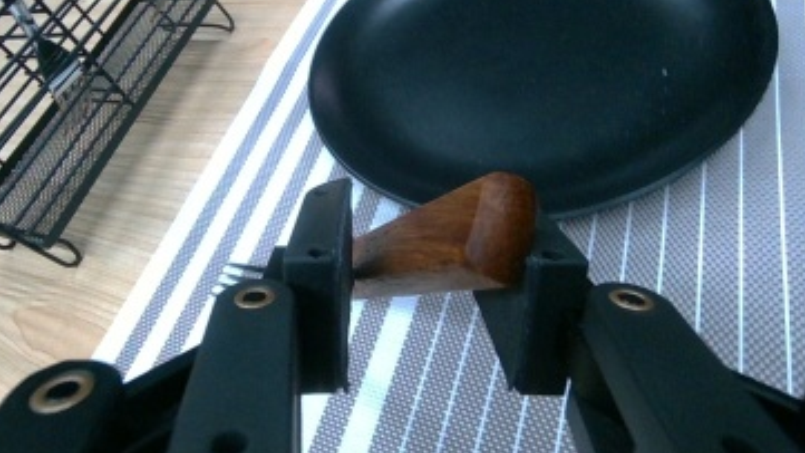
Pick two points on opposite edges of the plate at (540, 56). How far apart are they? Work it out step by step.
Real size ≈ 20.5 cm
Edges: (311, 74), (772, 74)
Size in pixels = 772 − 311 = 461 px
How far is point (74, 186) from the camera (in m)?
0.318
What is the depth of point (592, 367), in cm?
7.1
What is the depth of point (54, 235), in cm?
25.9
